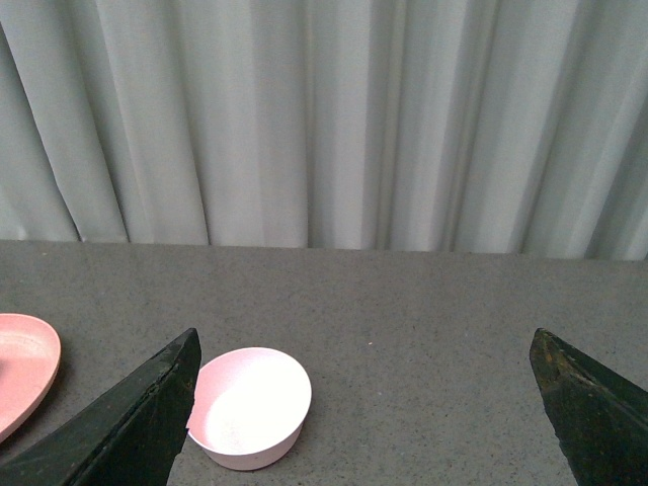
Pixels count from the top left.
what in-plane offset gets the end effector aligned with the bowl located at column 248, row 407 in the wrist cam view
a) 89 mm right / 288 mm down b) 89 mm right / 288 mm up c) 89 mm left / 288 mm down d) 89 mm left / 288 mm up
-> c)
Looking down the gripper's axis, how far ahead of the tips is the bowl located at column 248, row 407?
a) 206 mm b) 394 mm
-> a)
